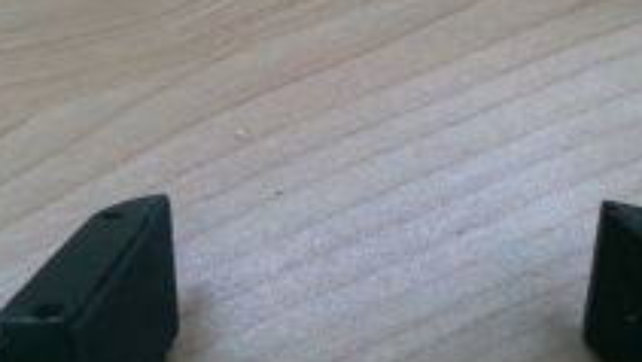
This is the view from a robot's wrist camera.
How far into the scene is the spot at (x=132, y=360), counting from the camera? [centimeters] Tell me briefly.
Along the camera's viewing axis, the spot at (x=132, y=360) is 7 cm out.

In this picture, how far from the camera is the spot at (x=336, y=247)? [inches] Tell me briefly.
Along the camera's viewing axis, the spot at (x=336, y=247) is 4 in out.

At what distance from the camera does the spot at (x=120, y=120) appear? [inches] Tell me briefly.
The spot at (x=120, y=120) lies at roughly 5 in from the camera.

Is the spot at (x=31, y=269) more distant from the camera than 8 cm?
yes

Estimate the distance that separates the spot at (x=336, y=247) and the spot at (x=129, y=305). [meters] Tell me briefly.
The spot at (x=336, y=247) and the spot at (x=129, y=305) are 0.05 m apart.

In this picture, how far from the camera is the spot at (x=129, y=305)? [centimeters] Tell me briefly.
The spot at (x=129, y=305) lies at roughly 7 cm from the camera.

